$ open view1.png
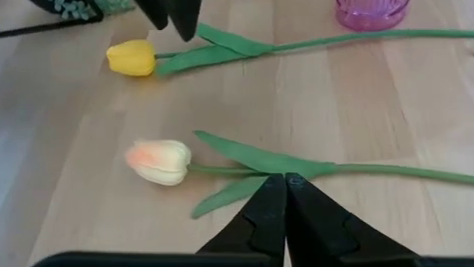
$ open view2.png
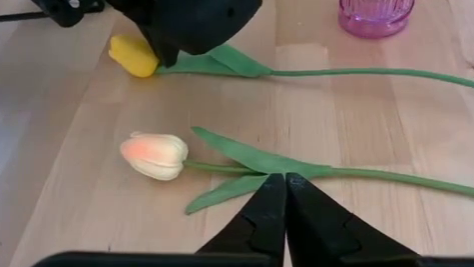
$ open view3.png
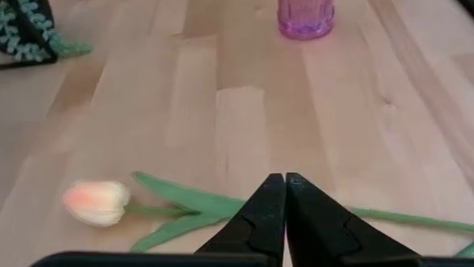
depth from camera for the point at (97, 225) 24.6 centimetres
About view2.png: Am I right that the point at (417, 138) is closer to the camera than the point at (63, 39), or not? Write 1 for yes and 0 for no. 1
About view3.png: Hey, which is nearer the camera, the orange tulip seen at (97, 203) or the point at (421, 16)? The orange tulip seen at (97, 203)
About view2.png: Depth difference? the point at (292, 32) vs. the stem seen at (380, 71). 4.9 centimetres
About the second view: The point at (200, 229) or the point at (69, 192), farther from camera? The point at (69, 192)
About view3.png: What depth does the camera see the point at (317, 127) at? 28.5 centimetres
